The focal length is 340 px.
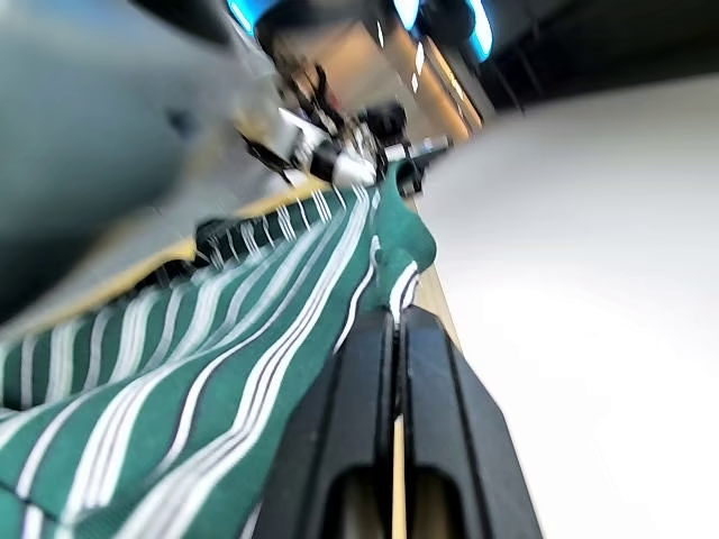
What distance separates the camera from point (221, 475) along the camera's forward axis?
10.2cm

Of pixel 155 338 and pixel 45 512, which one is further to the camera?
pixel 155 338

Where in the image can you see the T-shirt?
[393,253]

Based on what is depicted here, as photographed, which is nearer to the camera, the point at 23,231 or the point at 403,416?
the point at 403,416

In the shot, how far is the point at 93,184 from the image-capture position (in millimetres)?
194

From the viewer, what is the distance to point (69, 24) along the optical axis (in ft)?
0.483

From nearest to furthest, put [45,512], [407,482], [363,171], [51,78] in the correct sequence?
[407,482], [45,512], [51,78], [363,171]

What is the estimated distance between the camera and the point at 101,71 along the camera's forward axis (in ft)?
0.546

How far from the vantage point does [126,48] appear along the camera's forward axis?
17.1cm

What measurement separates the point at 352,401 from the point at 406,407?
0.010 meters

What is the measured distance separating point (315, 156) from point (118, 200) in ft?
0.917

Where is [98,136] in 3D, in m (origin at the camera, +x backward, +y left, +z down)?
(-0.181, 0.143, -0.081)

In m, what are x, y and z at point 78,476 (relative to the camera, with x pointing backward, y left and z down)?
(-0.103, 0.088, 0.057)

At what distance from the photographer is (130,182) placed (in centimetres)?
21.1

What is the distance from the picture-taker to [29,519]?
0.096 meters

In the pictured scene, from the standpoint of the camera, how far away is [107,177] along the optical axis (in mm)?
197

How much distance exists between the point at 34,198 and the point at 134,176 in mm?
51

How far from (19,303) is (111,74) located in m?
0.133
